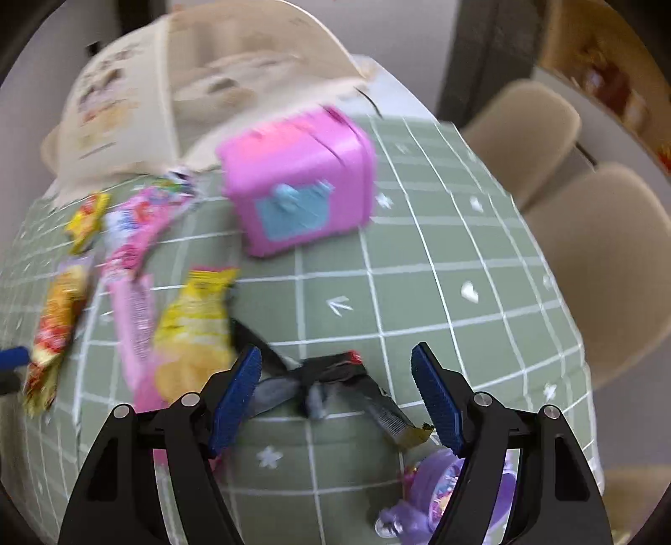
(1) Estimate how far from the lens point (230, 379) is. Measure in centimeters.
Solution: 8.4
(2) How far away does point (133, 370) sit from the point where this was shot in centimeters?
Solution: 11.6
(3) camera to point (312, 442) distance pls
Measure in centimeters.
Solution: 12.3
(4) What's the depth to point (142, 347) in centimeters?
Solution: 12.5
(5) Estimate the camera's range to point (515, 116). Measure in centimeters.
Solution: 55.0
